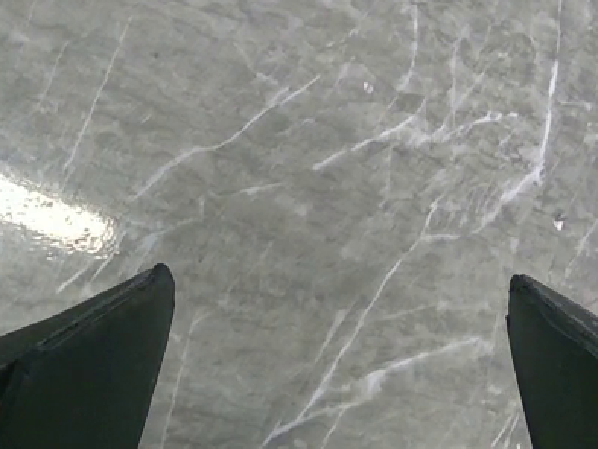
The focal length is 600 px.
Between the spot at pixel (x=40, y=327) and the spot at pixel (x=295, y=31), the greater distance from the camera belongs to the spot at pixel (x=295, y=31).
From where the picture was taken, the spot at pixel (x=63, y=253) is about 29.8 cm away.
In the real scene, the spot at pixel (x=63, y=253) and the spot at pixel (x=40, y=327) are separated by 20.1 cm, point to point.
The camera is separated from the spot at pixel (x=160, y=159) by 32.0 cm.
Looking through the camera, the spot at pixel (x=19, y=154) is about 29.6 cm away.
